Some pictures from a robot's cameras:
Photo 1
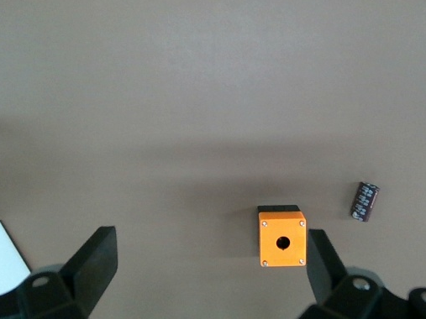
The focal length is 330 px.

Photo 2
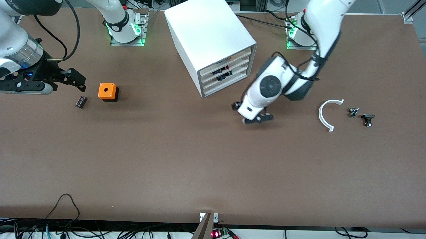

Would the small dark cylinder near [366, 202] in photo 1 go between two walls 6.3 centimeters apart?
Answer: yep
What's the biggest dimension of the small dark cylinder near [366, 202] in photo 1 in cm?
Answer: 6.4 centimeters
